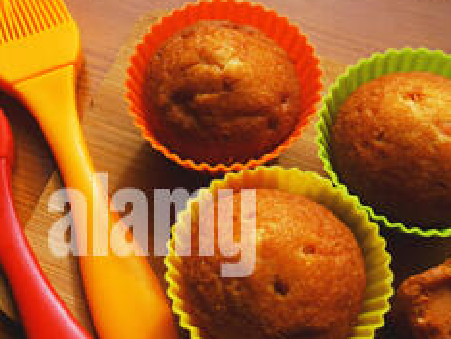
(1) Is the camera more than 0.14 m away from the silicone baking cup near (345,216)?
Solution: yep
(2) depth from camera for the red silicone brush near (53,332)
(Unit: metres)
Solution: roughly 0.28 m
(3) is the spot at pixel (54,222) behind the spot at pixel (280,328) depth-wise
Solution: yep
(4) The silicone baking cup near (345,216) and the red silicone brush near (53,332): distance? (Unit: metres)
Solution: roughly 0.10 m
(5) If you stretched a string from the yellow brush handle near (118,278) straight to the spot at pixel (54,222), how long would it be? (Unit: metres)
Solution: roughly 0.03 m
